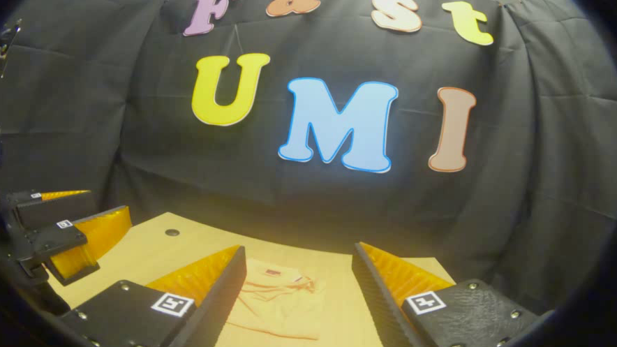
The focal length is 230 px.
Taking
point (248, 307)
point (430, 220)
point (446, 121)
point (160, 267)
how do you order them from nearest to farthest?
point (248, 307)
point (160, 267)
point (446, 121)
point (430, 220)

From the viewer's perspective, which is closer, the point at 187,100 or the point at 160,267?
the point at 160,267

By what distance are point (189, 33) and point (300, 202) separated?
99.4 cm

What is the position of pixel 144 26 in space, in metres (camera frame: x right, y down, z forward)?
(-0.877, -0.863, 0.684)

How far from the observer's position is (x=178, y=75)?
2.439 ft

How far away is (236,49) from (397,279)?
93.7cm

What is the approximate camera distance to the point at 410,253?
71.9 centimetres

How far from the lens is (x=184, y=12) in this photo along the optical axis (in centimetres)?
70.9

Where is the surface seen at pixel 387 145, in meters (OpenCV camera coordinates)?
(0.241, -0.092, 0.644)

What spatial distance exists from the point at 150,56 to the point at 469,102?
1.375 m

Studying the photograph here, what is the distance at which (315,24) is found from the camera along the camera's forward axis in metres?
0.661

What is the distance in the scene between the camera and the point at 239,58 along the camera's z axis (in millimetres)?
722

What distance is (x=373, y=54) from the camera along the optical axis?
0.628 meters

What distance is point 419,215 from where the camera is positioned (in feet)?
2.237

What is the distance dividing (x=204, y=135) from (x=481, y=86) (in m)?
1.034

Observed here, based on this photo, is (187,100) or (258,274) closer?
(258,274)

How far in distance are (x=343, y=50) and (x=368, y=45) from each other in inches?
3.53

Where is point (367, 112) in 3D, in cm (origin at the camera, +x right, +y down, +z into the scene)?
(18.3, -21.0, 64.4)

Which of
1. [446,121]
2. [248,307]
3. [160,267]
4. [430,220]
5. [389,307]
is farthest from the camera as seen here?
[430,220]

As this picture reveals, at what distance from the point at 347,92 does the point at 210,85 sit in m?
0.516

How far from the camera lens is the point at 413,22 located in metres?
0.577

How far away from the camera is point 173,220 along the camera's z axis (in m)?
0.728

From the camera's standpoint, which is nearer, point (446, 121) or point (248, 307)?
point (248, 307)
